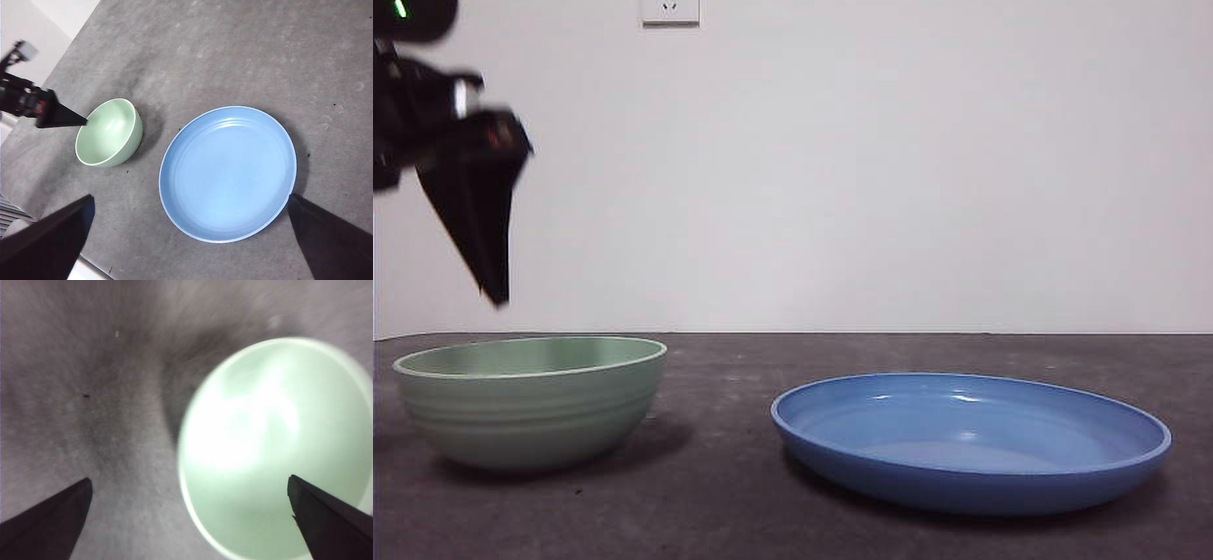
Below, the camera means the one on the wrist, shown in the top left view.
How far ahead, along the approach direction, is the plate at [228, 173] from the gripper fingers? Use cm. The plate at [228, 173] is 22.9 centimeters ahead.
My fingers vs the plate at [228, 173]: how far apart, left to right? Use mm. Something like 53 millimeters right.
